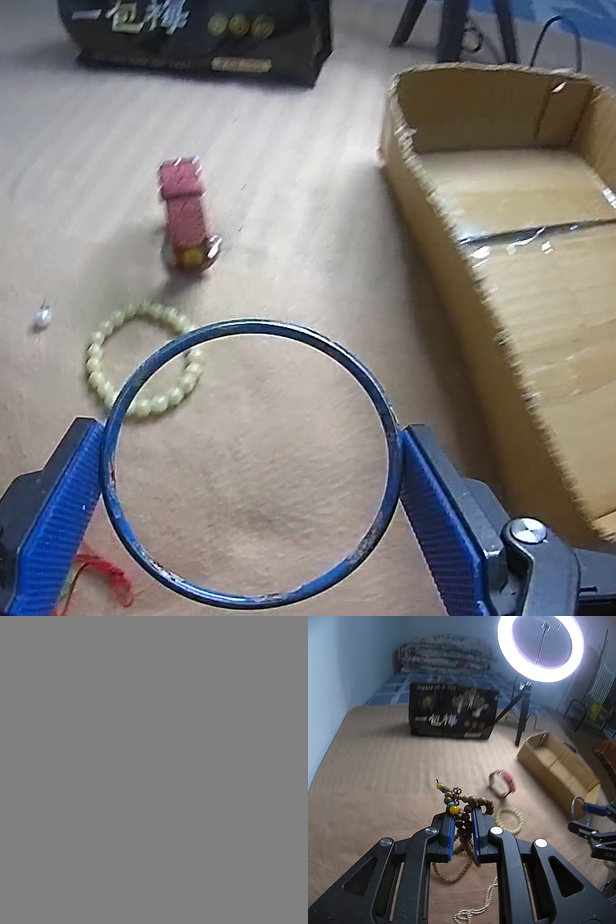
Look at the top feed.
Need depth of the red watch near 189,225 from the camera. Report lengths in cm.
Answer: That's 22.7 centimeters.
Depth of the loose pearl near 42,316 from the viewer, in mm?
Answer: Roughly 239 millimeters from the viewpoint.
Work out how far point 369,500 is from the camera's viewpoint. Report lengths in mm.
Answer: Around 199 millimeters.
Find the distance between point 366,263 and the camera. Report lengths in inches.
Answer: Close to 10.5 inches.
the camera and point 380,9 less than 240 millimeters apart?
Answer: no
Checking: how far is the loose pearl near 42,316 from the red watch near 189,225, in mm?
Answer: About 96 millimeters.
